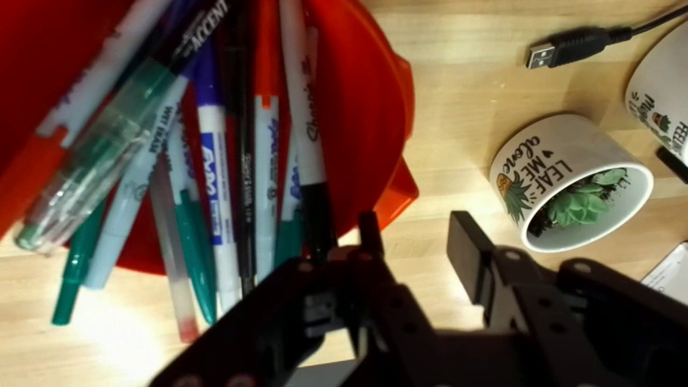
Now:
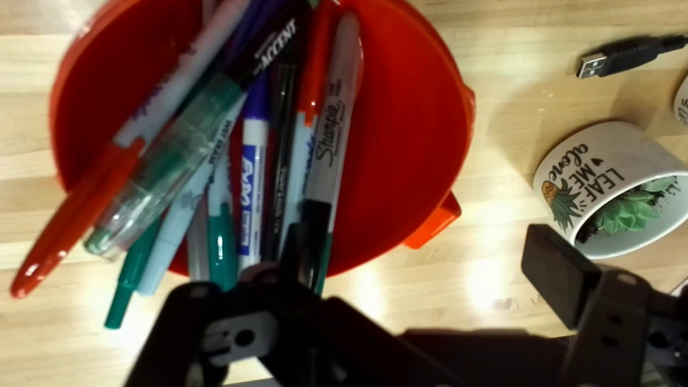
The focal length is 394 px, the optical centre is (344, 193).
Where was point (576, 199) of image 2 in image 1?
[527, 191]
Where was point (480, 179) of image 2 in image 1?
[437, 171]
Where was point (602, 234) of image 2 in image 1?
[556, 227]
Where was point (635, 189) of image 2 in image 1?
[585, 181]
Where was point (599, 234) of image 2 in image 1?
[553, 227]
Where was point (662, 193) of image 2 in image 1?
[614, 187]
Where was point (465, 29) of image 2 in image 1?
[410, 15]
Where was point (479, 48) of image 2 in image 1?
[425, 35]
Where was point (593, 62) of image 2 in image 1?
[541, 52]
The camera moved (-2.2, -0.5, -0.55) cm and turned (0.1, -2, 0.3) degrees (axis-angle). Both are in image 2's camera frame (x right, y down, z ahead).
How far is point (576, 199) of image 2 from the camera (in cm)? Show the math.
In image 1: (527, 191)
Lens distortion: small
With the camera's turn undone = (527, 191) rotated by (-0.1, 2, -0.3) degrees = (544, 191)
Disparity in x = 544 - 576 = -32 px
Pixels from centre = 544 - 344 = 200 px
Depth = (focal length · move right - pixels from centre · move ahead) / disparity = (394 · (-2.2) - 200 · (-0.55)) / (-32) = (-866.8 - (-110)) / (-32) = -756.8 / (-32) = 23.6 cm
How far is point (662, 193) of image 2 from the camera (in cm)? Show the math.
In image 1: (614, 187)
Lens distortion: small
With the camera's turn undone = (614, 187) rotated by (-0.1, 2, -0.3) degrees = (635, 186)
Disparity in x = 635 - 662 = -27 px
Pixels from centre = 635 - 344 = 291 px
Depth = (focal length · move right - pixels from centre · move ahead) / disparity = (394 · (-2.2) - 291 · (-0.55)) / (-27) = (-866.8 - (-160.05)) / (-27) = -706.75 / (-27) = 26.2 cm
